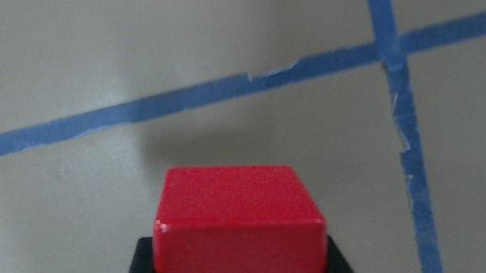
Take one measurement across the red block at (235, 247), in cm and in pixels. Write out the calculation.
Actual size ~ 5.2 cm
Endpoints: (153, 247), (325, 247)
Size in the image = 325 - 153 = 172 px
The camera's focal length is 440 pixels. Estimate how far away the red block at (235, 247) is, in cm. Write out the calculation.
Distance = focal length * actual size / size in the image = 440 * 5.2 / 172 = 13.3 cm
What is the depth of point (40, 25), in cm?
19.5
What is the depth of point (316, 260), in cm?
13.2
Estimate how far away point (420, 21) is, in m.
0.191
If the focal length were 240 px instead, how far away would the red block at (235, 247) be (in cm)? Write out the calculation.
Distance = focal length * actual size / size in the image = 240 * 5.2 / 172 = 7.3 cm
